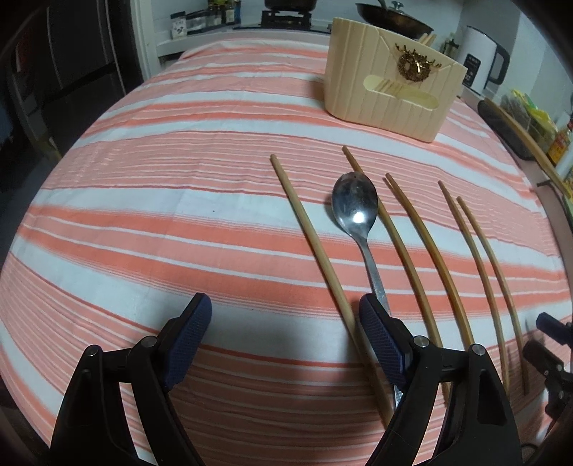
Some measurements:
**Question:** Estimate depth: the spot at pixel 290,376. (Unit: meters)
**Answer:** Around 0.101 m.

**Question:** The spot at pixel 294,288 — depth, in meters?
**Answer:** Roughly 0.128 m.

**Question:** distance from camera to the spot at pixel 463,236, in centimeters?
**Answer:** It's about 15.6 cm away.

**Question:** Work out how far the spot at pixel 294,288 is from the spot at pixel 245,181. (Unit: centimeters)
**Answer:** 9.2 cm or so.

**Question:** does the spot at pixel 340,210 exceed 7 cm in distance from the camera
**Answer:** Yes.

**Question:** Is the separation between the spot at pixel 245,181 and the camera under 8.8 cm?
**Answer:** No.

